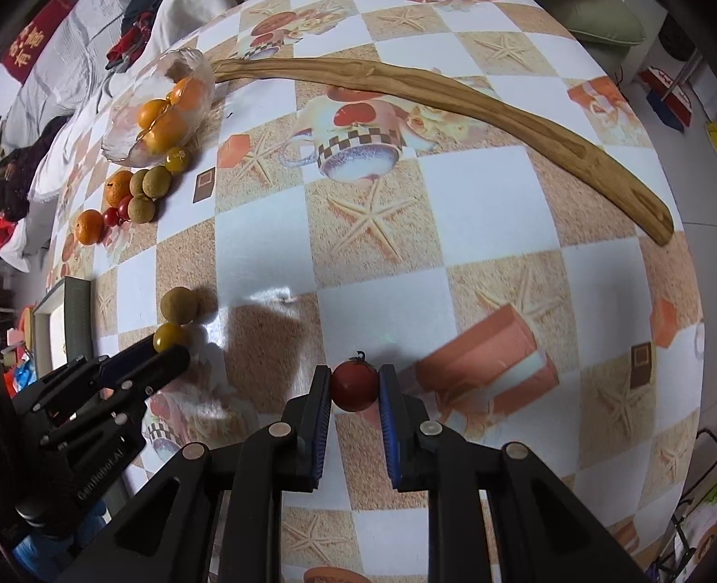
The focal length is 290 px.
1. Which is the closer of the two, the longan near (x=178, y=304) or the red cherry tomato near (x=354, y=386)? Tell me briefly.
The nearer one is the red cherry tomato.
2. Does pixel (x=211, y=147) sit beyond the 10cm mark from the camera? Answer yes or no.
yes
3. Need depth of pixel (x=428, y=318) from the camera. Give it in centimeters. Tell me briefly.
Looks like 16.2cm.
4. Please estimate how far the longan near (x=178, y=304) lies from the yellow tomato near (x=169, y=337). Give it in centimeters. Tell me briefly.
roughly 2.5cm
5. What's the distance from my viewpoint to the yellow tomato near (x=169, y=337) in centimeters? Tell me briefly.
Depth: 17.2cm.
6. How much further from the lens than pixel (x=263, y=462) is pixel (x=450, y=286) in centimeters? Tell me briefly.
Just about 10.0cm.
7. Say how much deeper pixel (x=298, y=242) sits than pixel (x=449, y=352). Give it in centimeters. Tell me briefly.
Close to 2.9cm.
